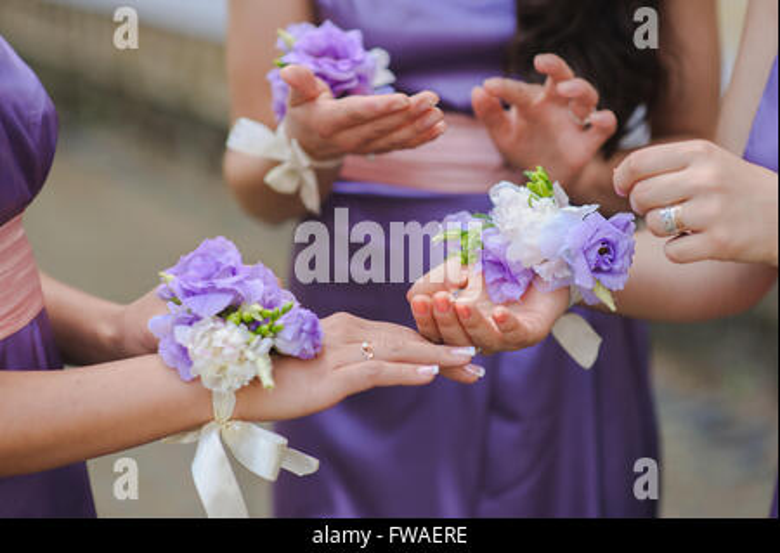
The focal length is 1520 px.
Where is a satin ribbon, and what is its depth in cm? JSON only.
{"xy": [245, 451], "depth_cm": 106.7}
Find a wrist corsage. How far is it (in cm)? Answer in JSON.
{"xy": [229, 359], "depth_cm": 102.6}
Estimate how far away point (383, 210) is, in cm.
140.7
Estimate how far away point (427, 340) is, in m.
1.080
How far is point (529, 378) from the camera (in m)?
1.432
